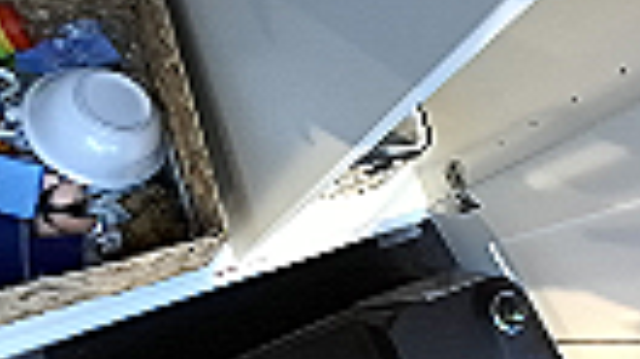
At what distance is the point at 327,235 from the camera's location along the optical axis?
30.07 inches

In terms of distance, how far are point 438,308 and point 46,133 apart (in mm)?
549

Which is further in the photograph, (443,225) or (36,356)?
(443,225)

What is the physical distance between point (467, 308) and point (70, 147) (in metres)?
0.555

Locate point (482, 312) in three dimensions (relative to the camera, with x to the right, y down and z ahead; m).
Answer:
(0.221, 0.182, 0.579)

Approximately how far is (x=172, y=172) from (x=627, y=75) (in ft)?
1.940

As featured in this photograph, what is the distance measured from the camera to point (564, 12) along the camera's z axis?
530 millimetres

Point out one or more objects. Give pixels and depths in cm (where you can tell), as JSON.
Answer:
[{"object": "white bowl", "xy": [94, 123], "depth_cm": 54.2}, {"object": "white door panel", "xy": [322, 99]}, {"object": "wicker basket", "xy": [181, 147]}]

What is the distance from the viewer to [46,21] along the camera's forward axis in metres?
0.640

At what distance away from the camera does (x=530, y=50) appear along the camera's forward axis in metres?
0.580

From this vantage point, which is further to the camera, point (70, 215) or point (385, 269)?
point (385, 269)

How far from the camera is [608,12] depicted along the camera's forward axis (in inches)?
19.12

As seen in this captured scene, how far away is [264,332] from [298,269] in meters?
0.127

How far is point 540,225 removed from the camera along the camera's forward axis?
654 mm

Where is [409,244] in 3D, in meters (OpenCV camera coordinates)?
(0.187, 0.137, 0.898)

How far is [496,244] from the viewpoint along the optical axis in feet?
2.438

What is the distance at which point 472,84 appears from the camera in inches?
26.77
